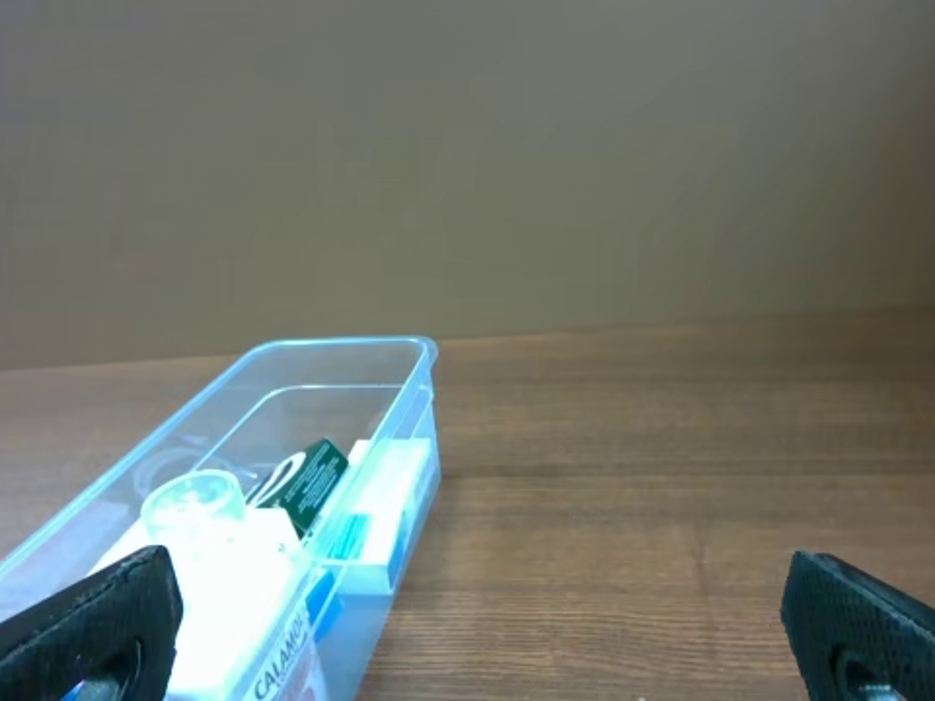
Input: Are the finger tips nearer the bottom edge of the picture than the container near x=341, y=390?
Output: yes
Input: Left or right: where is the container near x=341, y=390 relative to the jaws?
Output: left
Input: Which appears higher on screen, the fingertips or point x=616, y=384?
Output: point x=616, y=384
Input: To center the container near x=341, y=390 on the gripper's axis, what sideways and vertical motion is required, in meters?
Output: left 0.108 / down 0.132
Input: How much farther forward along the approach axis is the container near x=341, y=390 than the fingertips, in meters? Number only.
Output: 0.305
